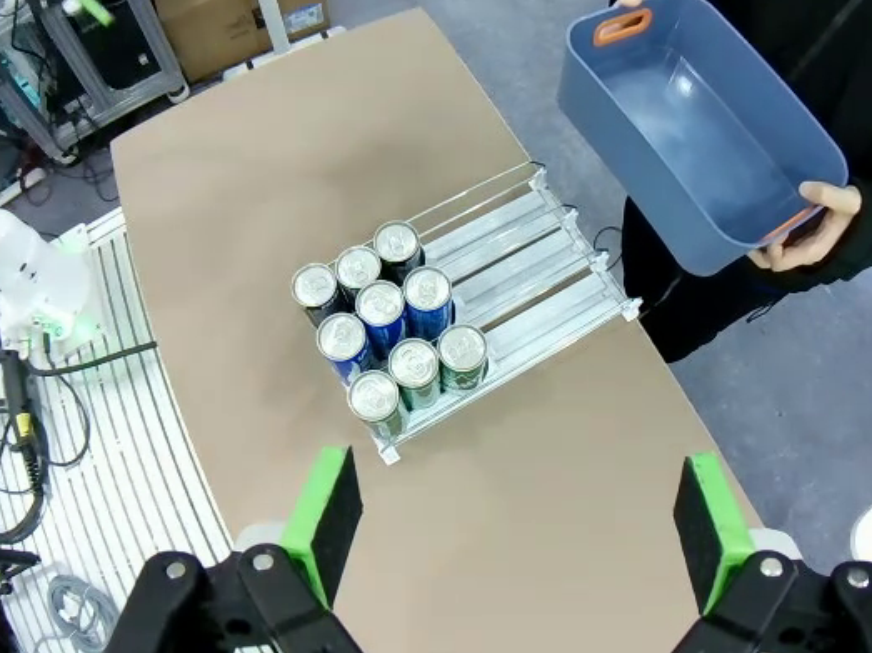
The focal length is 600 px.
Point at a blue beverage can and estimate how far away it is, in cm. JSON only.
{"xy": [429, 290], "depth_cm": 63.0}
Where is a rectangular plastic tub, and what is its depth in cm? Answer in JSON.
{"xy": [681, 107], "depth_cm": 63.5}
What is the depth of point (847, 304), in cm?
186.9
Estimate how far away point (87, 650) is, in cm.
64.5
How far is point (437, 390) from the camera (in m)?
0.659
